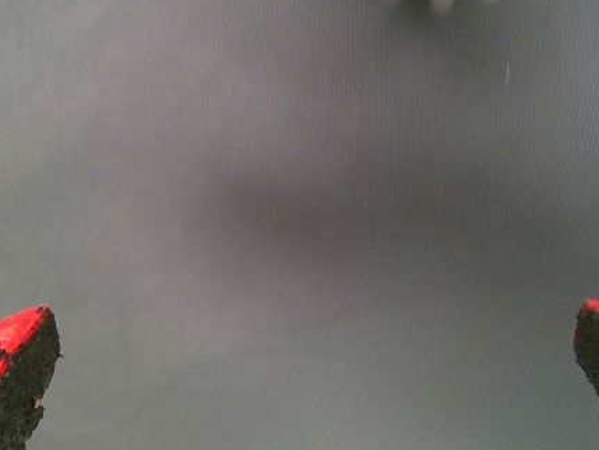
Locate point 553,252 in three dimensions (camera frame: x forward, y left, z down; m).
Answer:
(0.171, -0.079, 0.008)

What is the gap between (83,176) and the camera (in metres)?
0.171

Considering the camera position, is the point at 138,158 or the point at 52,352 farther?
the point at 138,158

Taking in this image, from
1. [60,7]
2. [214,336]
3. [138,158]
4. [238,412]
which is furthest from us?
[238,412]

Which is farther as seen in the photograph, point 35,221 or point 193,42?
point 35,221

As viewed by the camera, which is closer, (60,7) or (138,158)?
(60,7)

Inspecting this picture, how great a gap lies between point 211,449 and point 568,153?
197 mm

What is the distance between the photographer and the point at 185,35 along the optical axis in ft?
0.464

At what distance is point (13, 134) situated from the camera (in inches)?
6.45

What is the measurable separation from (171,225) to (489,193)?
10.1cm

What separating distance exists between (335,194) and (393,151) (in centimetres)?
2.2

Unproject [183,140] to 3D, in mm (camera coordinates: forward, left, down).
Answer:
(160, 35, -26)

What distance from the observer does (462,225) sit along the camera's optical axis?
0.168m

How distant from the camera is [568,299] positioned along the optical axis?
7.12 inches

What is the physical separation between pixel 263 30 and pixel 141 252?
91 mm

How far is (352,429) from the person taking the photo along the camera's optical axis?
0.763 ft

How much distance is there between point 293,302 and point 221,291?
0.026 metres

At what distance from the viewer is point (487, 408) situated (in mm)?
215

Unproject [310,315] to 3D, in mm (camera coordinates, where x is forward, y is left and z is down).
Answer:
(198, -4, 32)

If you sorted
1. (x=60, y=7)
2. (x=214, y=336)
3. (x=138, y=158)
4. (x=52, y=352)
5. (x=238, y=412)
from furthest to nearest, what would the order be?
(x=238, y=412) > (x=214, y=336) > (x=138, y=158) > (x=60, y=7) > (x=52, y=352)

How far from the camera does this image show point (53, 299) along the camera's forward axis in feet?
0.674

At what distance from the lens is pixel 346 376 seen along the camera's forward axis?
21.5 cm

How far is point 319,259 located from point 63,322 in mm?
108
